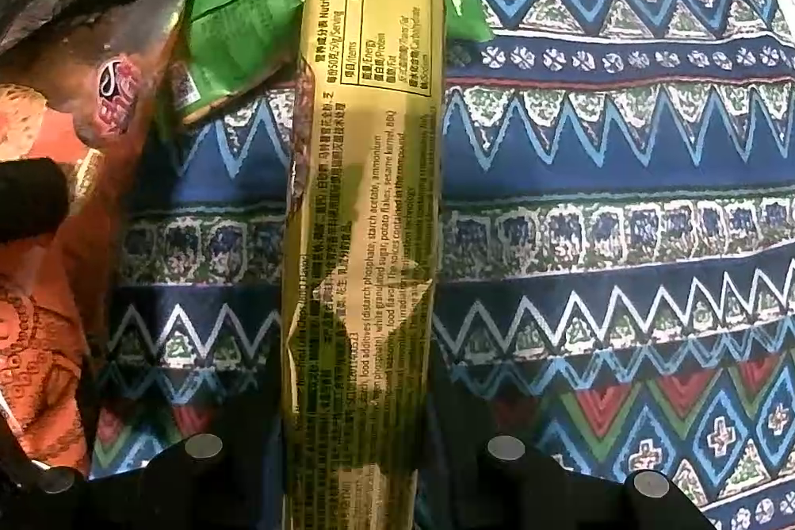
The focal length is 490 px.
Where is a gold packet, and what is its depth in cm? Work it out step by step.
Location: (360, 251)
Edges: (285, 263), (435, 270)
Size in pixels = √((435 − 285)² + (270 − 263)²) = 150 px
True size ≈ 2.9 cm
Depth = focal length × true size ÷ size in pixels = 490 × 2.9 ÷ 150 = 9.5 cm
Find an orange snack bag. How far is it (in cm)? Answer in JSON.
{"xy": [12, 316], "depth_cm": 9.5}
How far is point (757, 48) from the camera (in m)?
0.165
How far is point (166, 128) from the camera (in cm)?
18.3
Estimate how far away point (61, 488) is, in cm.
6.1
